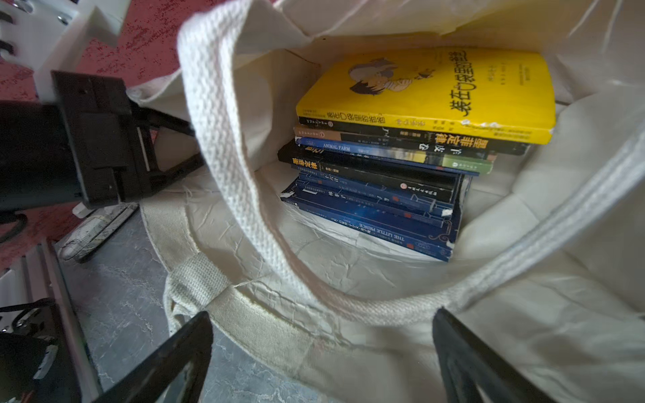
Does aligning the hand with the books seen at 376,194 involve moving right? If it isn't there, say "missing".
yes

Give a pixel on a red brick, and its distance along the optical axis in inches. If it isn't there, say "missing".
missing

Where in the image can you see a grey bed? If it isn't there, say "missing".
missing

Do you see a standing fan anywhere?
no

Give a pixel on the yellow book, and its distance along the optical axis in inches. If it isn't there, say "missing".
436,87, 8.2 inches

